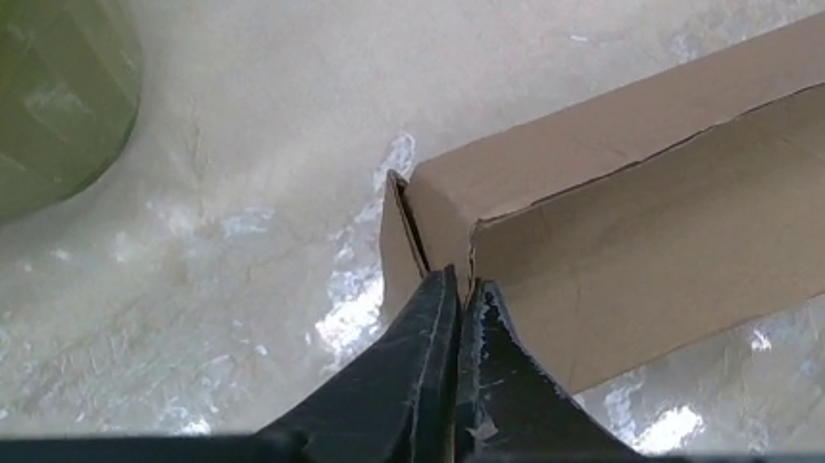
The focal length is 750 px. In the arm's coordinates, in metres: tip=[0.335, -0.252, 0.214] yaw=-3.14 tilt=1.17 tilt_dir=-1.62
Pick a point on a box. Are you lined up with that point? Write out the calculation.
Box: pixel (674, 210)
Where the gripper would land if lowered straight down: (463, 293)
Error right in the picture ≈ 0.054 m
Error up in the picture ≈ 0.025 m
Picture right, in the arm's axes = (cos(yaw), sin(yaw)) = (cos(-3.14), sin(-3.14)) = (-1.000, -0.002)
Picture up, in the arm's axes = (-sin(yaw), cos(yaw)) = (0.002, -1.000)
Move = error right × picture right + error up × picture up = 0.054 × (-1.000, -0.002) + 0.025 × (0.002, -1.000) = (-0.054, -0.025) m
New position = tip + move = (0.335, -0.252) + (-0.054, -0.025) = (0.281, -0.277) m
Distance to move = √((-0.054)² + (-0.025)²) = 0.060 m
Lined up (within 0.02 m)? 0.060 ≥ 0.02, so no
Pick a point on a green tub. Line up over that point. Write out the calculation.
Green tub: pixel (6, 97)
Where the gripper would land if lowered straight down: (463, 293)
Error right in the picture ≈ -0.133 m
Error up in the picture ≈ 0.070 m
Picture right, in the arm's axes = (cos(yaw), sin(yaw)) = (cos(-3.14), sin(-3.14)) = (-1.000, -0.002)
Picture up, in the arm's axes = (-sin(yaw), cos(yaw)) = (0.002, -1.000)
Move = error right × picture right + error up × picture up = -0.133 × (-1.000, -0.002) + 0.070 × (0.002, -1.000) = (0.133, -0.070) m
New position = tip + move = (0.335, -0.252) + (0.133, -0.070) = (0.468, -0.322) m
Distance to move = √(0.133² + (-0.070)²) = 0.150 m
Lined up before moving (within 0.02 m)? 0.150 ≥ 0.02, so no
